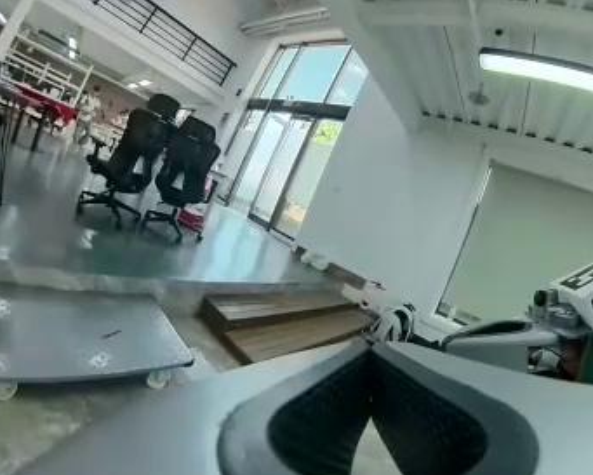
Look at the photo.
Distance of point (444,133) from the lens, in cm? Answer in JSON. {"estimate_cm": 293.2}
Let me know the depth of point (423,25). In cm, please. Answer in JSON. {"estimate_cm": 159.0}
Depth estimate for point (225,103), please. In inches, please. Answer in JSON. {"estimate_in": 263.2}
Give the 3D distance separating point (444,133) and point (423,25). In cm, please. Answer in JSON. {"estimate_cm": 169.0}
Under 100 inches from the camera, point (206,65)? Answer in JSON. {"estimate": false}
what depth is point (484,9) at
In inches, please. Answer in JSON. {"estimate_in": 41.4}
